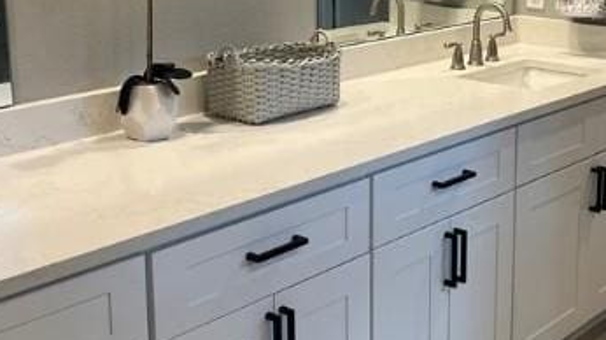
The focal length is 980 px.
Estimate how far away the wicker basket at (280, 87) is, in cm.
235.5
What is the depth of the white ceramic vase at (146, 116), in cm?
214.6
